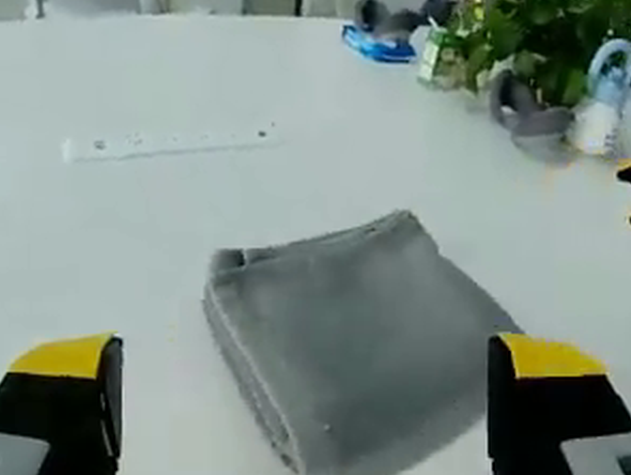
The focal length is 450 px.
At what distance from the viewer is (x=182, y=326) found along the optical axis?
313 mm

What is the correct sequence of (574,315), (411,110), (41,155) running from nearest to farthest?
(574,315) → (41,155) → (411,110)

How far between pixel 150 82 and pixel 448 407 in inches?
23.11

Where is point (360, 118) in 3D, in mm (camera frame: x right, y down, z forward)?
(65, -171, 640)

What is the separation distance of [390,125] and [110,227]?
427 millimetres

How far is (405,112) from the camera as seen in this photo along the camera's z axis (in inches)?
27.32

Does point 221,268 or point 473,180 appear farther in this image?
point 473,180

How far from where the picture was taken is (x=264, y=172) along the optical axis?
48.6 centimetres

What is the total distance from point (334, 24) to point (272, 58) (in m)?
0.403

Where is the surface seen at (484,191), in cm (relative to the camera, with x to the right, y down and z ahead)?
(20.9, -5.1, 53.3)

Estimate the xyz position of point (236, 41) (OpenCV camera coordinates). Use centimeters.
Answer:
(-16.2, -38.6, 83.6)

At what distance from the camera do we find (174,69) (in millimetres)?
671

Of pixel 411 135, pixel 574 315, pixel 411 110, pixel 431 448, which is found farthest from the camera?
pixel 411 110

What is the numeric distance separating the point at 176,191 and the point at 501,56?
587 mm

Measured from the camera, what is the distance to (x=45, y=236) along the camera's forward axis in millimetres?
344

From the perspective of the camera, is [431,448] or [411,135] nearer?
[431,448]

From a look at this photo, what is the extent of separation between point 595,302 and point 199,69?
65.9 cm

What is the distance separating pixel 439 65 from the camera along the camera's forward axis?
0.781 metres

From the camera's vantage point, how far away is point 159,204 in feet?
1.352

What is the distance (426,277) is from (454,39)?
58.7cm

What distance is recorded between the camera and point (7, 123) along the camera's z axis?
457mm

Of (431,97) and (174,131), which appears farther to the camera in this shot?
(431,97)

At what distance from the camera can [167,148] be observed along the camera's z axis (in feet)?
1.593
